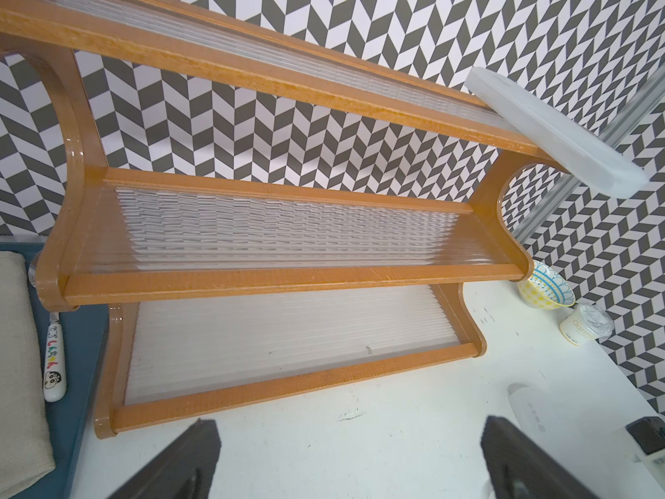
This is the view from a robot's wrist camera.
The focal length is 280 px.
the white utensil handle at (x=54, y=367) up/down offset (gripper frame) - 12 cm down
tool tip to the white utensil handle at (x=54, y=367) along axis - 14 cm
